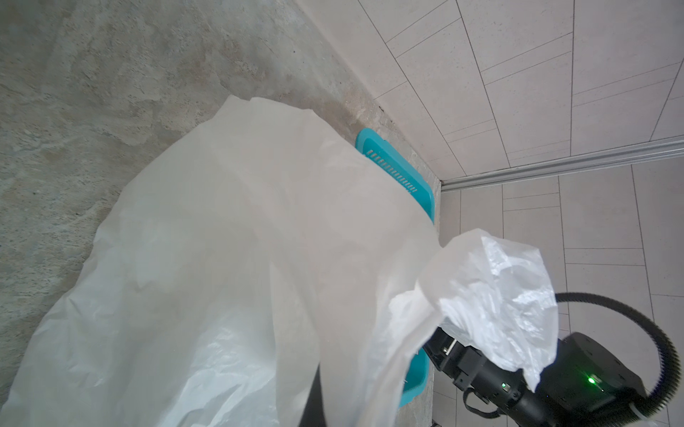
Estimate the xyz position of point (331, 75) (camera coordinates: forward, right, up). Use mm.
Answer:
(444, -3, 258)

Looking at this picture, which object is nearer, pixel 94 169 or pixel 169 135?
pixel 94 169

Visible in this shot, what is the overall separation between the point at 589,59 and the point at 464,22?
24.0 cm

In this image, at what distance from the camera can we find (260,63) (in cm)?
33.3

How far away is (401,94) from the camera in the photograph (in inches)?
22.10

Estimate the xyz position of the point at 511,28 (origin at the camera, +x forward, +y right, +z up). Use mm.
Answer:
(402, 301, 308)

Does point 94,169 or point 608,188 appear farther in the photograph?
point 608,188

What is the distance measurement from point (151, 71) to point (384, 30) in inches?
15.56

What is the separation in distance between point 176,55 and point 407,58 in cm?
41.6

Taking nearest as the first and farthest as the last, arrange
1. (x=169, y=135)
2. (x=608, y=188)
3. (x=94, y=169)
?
(x=94, y=169) < (x=169, y=135) < (x=608, y=188)

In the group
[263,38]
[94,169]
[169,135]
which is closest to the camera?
[94,169]

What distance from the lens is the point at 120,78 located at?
0.735 feet

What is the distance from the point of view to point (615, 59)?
0.42m

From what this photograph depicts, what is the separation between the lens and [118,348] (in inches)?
7.56

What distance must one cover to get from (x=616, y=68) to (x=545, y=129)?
0.543 feet

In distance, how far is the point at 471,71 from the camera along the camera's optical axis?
48.4 cm

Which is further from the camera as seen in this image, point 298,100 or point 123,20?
point 298,100

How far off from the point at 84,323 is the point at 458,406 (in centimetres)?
89.7

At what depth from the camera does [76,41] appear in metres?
0.20

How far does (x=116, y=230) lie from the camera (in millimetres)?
203

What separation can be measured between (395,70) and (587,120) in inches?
18.14

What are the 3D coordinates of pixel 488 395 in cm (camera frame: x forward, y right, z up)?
(26.6, 17.5, -17.9)

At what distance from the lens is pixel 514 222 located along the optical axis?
2.434 feet
